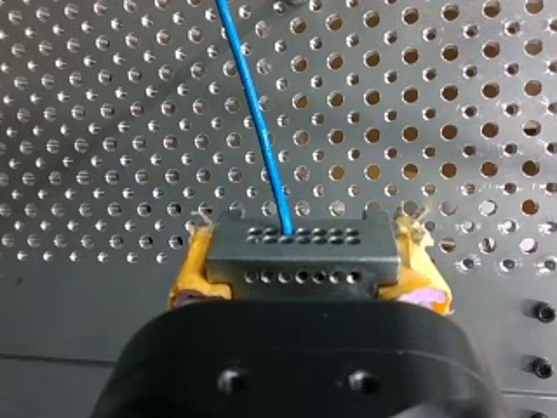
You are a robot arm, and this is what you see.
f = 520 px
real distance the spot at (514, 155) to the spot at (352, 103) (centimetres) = 9
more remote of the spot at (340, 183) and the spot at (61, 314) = spot at (61, 314)
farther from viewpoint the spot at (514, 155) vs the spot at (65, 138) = spot at (65, 138)
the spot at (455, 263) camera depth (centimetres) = 28
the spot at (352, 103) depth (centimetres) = 28
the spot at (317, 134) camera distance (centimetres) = 29
